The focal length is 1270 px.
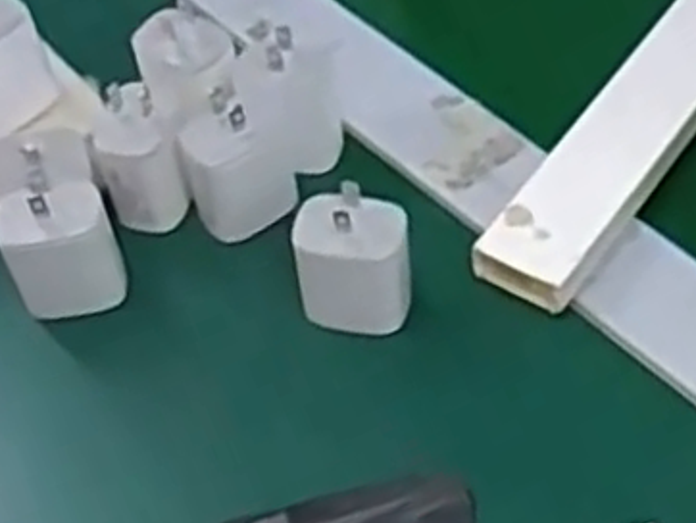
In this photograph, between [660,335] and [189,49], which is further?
[189,49]

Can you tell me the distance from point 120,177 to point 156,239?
0.121 feet

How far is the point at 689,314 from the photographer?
1.626 feet

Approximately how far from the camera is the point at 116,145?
0.51 m

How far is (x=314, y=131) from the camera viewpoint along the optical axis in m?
0.54

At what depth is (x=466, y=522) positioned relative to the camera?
33.5 cm

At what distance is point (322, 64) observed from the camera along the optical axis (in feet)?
1.77

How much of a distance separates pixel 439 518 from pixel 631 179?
0.737 ft

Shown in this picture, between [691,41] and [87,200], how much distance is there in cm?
26.6

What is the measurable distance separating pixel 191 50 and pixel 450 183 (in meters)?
0.12

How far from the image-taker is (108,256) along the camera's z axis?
1.623 feet

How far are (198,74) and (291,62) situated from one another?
0.04 meters

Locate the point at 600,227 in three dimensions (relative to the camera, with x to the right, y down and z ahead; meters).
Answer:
(0.100, -0.013, 0.502)

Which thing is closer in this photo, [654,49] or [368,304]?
[368,304]

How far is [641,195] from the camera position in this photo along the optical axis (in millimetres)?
514

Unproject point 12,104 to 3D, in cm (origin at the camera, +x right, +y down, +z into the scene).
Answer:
(-15.2, -7.1, 58.5)

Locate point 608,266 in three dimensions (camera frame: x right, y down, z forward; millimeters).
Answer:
(104, 2, 507)

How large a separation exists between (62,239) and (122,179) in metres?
0.04

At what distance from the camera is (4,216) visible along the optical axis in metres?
0.48

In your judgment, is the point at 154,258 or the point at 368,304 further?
the point at 154,258

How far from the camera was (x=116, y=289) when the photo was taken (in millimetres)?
510
